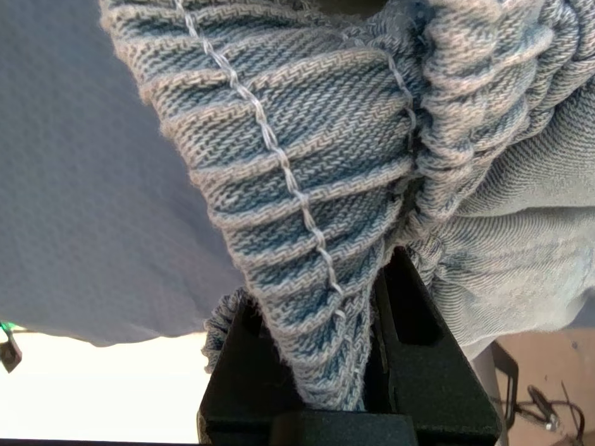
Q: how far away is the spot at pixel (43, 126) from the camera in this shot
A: 226 mm or so.
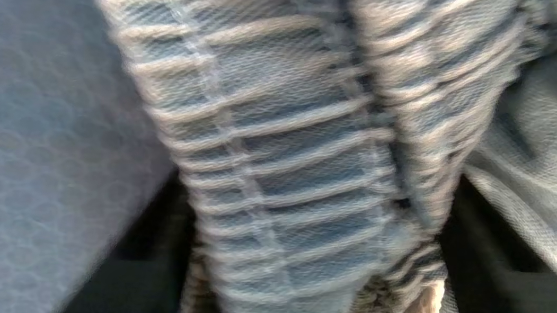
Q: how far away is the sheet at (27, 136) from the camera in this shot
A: 84 mm or so.
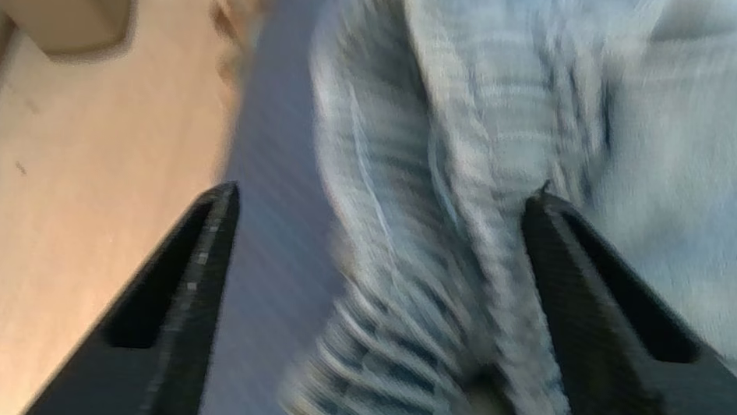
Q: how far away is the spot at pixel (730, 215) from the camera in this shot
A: 106 mm or so.
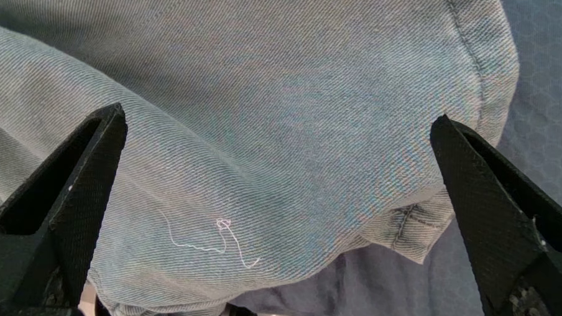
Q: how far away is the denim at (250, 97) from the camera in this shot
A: 203 mm or so.
